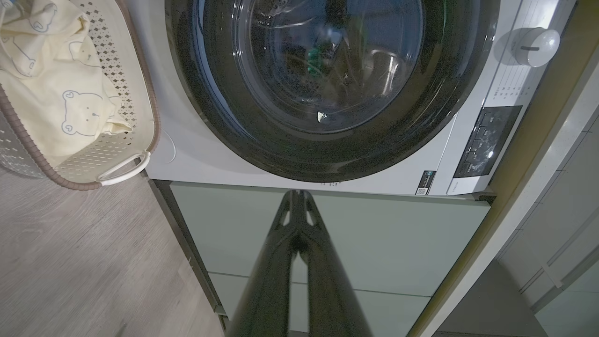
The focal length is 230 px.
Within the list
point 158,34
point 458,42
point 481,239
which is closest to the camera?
point 458,42

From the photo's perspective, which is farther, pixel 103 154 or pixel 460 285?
pixel 460 285

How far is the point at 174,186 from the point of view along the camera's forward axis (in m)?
0.599

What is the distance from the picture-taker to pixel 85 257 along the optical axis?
18.11 inches

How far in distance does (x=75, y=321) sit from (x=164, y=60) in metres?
0.561

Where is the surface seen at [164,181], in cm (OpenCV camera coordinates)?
(-37.3, 5.1, 62.8)

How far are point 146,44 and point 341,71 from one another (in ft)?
1.185

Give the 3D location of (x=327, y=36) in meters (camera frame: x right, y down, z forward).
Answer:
(0.051, -0.219, 0.388)

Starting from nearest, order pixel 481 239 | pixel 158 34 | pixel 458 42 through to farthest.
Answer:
pixel 458 42
pixel 158 34
pixel 481 239

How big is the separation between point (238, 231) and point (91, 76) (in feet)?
1.595

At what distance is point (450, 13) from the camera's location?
0.304 m

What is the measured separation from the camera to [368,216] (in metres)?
0.549

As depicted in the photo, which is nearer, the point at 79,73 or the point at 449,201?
the point at 79,73

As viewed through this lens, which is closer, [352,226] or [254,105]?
[254,105]

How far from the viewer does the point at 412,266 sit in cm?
62.3

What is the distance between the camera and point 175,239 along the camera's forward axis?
77.3 cm

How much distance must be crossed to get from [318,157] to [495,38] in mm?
340

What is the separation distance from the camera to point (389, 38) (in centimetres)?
36.5

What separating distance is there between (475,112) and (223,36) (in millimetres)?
453

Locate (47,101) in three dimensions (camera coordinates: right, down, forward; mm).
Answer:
(-360, -90, 306)

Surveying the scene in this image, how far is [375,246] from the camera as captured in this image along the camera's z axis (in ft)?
1.981

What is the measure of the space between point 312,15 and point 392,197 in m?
0.399

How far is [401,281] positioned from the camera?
0.670 meters
